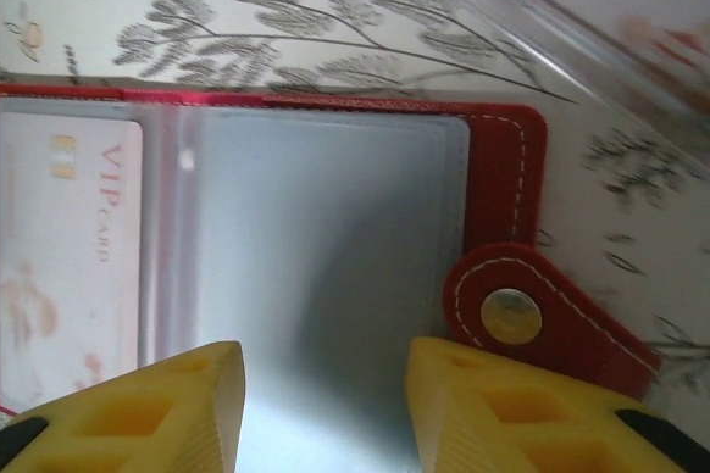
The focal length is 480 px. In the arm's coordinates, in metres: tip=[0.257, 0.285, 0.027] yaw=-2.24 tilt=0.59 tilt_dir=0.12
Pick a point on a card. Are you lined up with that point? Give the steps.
Card: pixel (68, 173)
Spot straight below the gripper: (351, 341)
Error right in the image ≈ -0.082 m
Error up in the image ≈ 0.039 m
Image right, in the arm's axes = (cos(yaw), sin(yaw)) = (cos(-2.24), sin(-2.24)) = (-0.620, -0.784)
Image up, in the arm's axes = (-sin(yaw), cos(yaw)) = (0.784, -0.620)
Move = error right × image right + error up × image up = -0.082 × (-0.620, -0.784) + 0.039 × (0.784, -0.620) = (0.081, 0.040) m
Goal = tip + move = (0.257, 0.285) + (0.081, 0.040) = (0.338, 0.325) m
Distance to move = √(0.081² + 0.040²) = 0.090 m
Lined up (within 0.02 m)? 0.090 ≥ 0.02, so no
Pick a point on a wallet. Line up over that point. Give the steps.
Wallet: pixel (161, 223)
Spot straight below the gripper: (351, 341)
Error right in the image ≈ -0.050 m
Error up in the image ≈ 0.024 m
Image right, in the arm's axes = (cos(yaw), sin(yaw)) = (cos(-2.24), sin(-2.24)) = (-0.620, -0.784)
Image up, in the arm's axes = (-sin(yaw), cos(yaw)) = (0.784, -0.620)
Move = error right × image right + error up × image up = -0.050 × (-0.620, -0.784) + 0.024 × (0.784, -0.620) = (0.050, 0.024) m
Goal = tip + move = (0.257, 0.285) + (0.050, 0.024) = (0.307, 0.309) m
Distance to move = √(0.050² + 0.024²) = 0.055 m
Already lined up (within 0.02 m)? 0.055 ≥ 0.02, so no
